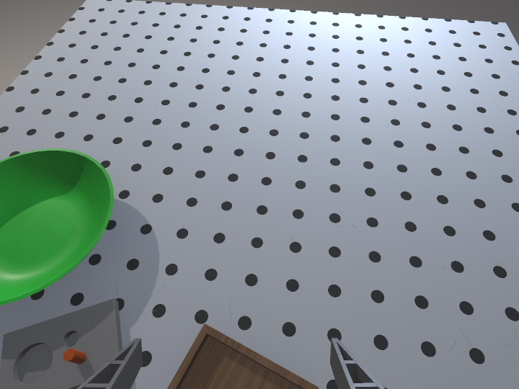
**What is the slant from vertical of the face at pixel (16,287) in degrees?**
55°

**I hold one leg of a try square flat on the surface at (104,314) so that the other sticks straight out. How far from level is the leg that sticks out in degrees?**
90°

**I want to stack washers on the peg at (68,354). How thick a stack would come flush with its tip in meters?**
0.02 m

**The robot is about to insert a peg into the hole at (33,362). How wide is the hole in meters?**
0.03 m

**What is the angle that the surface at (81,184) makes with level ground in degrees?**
32°

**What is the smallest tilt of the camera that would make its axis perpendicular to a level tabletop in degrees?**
34°

